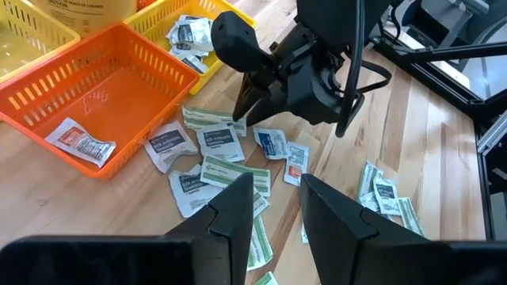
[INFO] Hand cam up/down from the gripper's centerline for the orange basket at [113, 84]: Up.
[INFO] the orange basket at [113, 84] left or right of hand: Left.
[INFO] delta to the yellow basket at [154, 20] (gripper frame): Left by 143mm / up by 94mm / forward by 270mm.
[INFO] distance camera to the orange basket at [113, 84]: 306mm.
